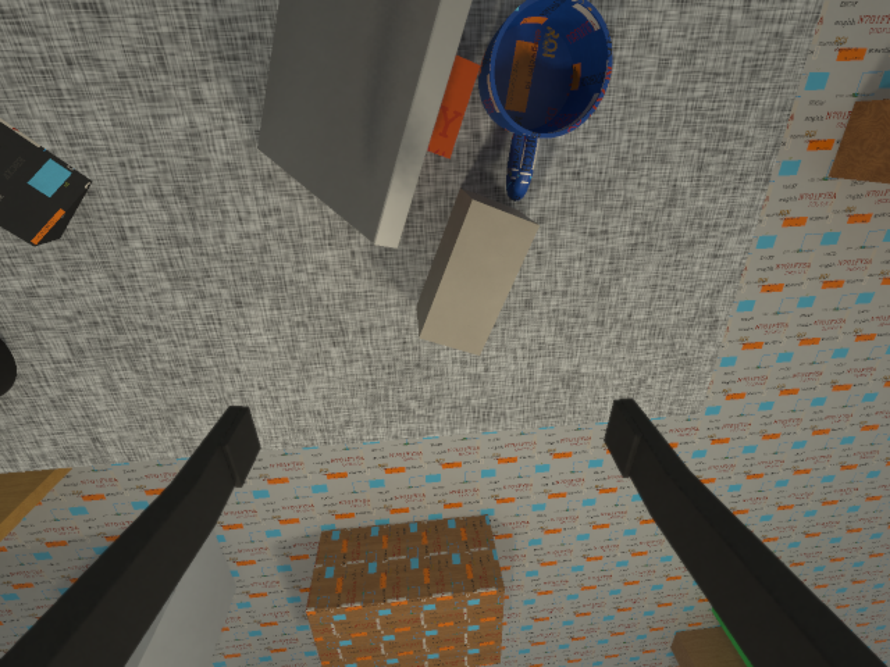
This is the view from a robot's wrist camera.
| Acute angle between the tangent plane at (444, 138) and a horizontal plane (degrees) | 0 |
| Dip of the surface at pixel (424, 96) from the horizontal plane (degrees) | 30 |
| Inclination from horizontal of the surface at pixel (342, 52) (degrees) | 59 |
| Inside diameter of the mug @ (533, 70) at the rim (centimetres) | 6.7 |
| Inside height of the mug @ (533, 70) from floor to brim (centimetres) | 5.0 |
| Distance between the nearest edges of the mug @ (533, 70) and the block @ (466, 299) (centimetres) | 0.7 |
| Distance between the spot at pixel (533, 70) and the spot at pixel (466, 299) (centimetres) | 16.2 |
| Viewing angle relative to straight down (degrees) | 27 |
